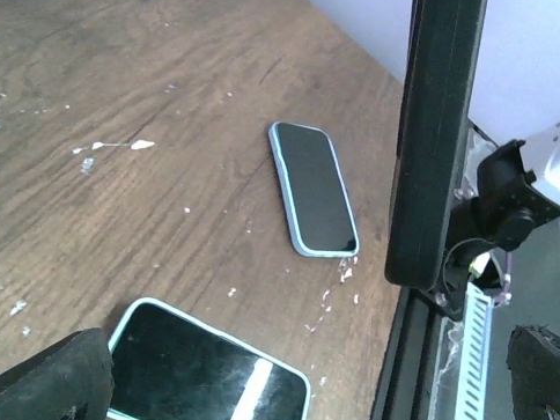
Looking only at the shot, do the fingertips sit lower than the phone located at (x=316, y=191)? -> yes
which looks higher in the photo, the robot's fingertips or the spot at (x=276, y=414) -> the robot's fingertips
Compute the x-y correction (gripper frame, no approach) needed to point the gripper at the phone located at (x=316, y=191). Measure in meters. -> 0.010 meters to the right, 0.123 meters down
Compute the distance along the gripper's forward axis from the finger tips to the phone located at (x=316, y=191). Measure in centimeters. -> 34.8 centimeters
